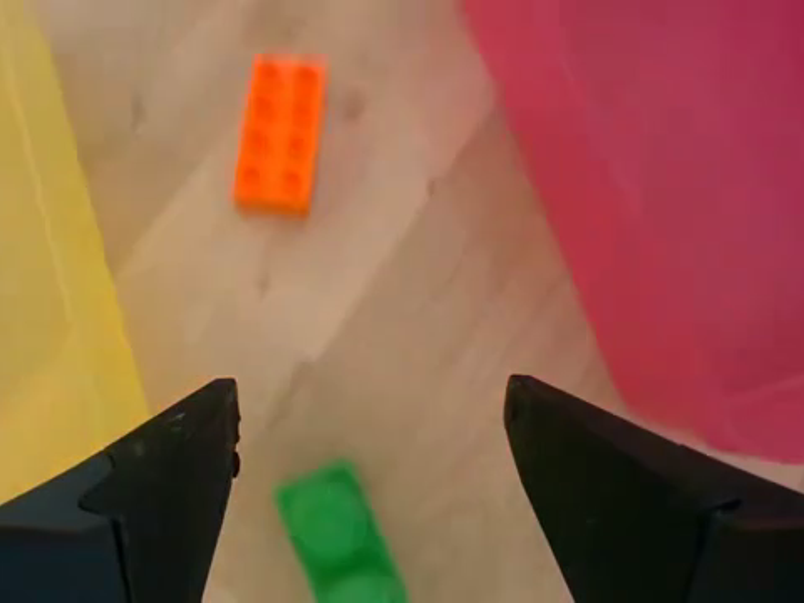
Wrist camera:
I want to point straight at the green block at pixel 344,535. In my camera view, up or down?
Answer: Down.
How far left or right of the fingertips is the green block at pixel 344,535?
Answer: Left 3 mm.
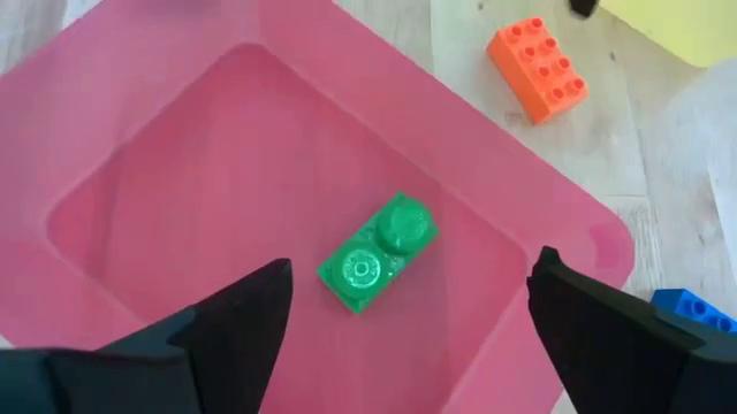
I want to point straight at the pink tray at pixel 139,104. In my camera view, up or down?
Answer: Up.
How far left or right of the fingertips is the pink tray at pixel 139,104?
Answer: Left 140 mm.
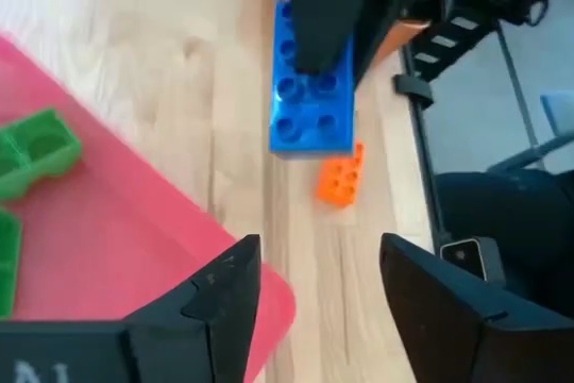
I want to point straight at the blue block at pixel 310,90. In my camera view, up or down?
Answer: Up.
